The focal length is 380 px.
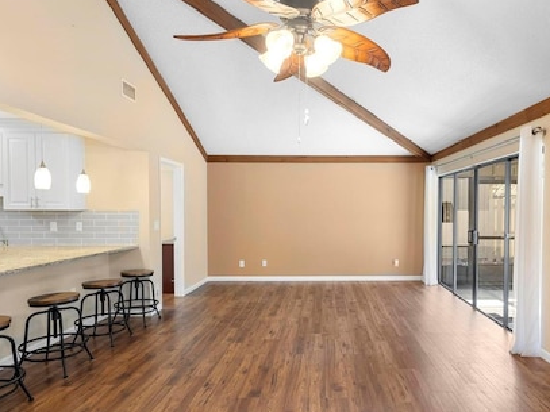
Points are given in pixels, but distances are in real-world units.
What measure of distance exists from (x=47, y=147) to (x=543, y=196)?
5.58m

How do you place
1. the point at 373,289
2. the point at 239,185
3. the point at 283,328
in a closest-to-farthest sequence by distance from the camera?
the point at 283,328, the point at 373,289, the point at 239,185

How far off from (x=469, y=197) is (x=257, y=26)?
15.3ft

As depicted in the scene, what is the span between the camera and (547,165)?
3.32m

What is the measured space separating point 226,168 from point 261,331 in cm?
400

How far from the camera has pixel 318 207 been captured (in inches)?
296

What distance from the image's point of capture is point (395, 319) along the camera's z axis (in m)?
4.76

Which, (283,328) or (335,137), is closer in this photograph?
(283,328)

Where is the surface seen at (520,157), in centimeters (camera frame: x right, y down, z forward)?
(250, -50, 355)

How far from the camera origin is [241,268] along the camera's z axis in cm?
773

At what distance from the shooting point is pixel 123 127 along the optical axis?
482cm

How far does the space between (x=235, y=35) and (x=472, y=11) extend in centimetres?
187

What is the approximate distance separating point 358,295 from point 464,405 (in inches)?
143

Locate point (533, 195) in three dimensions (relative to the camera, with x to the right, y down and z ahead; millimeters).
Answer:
(2524, -108, 3392)

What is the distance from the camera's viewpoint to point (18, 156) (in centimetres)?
510

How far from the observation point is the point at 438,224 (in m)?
6.83

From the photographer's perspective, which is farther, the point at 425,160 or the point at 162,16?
the point at 425,160

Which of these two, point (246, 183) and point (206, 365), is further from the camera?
point (246, 183)

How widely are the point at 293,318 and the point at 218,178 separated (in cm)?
367

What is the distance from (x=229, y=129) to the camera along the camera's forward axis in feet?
22.3

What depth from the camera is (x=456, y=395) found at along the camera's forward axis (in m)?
2.72

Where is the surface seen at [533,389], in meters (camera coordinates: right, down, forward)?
(2.06, 1.47, 2.72)

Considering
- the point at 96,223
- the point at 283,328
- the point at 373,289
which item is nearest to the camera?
the point at 283,328
